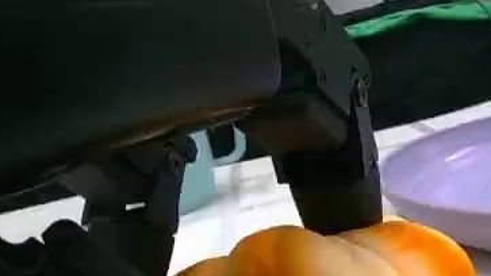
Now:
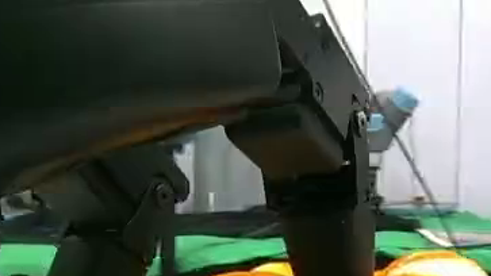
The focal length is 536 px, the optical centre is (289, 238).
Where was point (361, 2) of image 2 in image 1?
out of view
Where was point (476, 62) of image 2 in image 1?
out of view
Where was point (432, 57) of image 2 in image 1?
out of view
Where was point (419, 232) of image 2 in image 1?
out of view
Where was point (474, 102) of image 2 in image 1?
out of view
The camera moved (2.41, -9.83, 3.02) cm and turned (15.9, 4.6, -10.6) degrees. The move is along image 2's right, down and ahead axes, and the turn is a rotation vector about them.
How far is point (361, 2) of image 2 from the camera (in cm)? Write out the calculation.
Match in image 1: out of view, so can't triangulate
Depth by eye ≈ 206.4 cm
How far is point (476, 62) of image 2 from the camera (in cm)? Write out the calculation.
Match in image 1: out of view, so can't triangulate
Depth by eye ≈ 212.2 cm
